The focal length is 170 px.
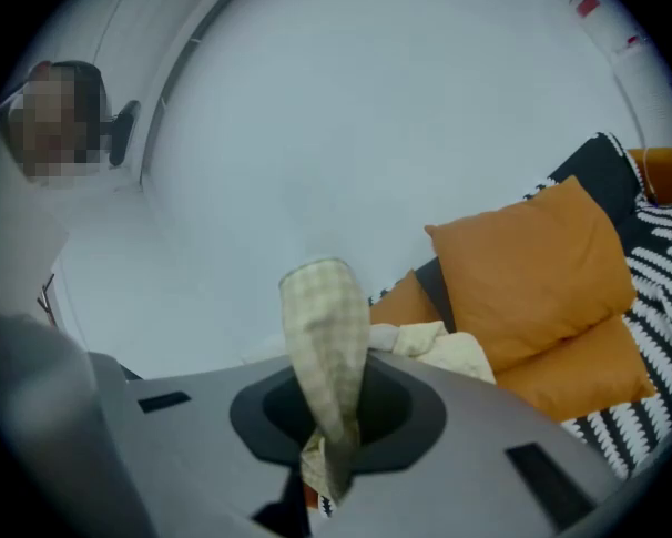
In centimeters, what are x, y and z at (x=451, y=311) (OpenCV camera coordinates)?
(34.1, 12.7, 42.7)

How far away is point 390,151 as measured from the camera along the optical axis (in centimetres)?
43.5

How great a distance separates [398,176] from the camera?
46.1cm

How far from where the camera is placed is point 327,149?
1.590ft

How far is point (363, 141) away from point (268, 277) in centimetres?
69.0

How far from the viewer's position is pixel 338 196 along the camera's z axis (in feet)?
1.778

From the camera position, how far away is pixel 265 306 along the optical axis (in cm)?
86.9

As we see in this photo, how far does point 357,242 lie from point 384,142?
0.343m

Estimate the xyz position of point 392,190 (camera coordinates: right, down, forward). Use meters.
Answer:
(0.177, -0.250, 0.485)

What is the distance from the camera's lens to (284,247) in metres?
0.686

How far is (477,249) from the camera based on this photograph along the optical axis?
29.6cm

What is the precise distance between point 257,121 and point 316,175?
13.87 inches

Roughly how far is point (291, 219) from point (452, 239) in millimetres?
548

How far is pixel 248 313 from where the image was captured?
3.079 feet

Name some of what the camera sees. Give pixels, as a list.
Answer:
- checked strip (325, 337)

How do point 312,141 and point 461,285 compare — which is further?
point 312,141

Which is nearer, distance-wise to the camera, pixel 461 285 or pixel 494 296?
pixel 494 296

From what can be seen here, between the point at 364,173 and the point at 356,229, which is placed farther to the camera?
the point at 356,229
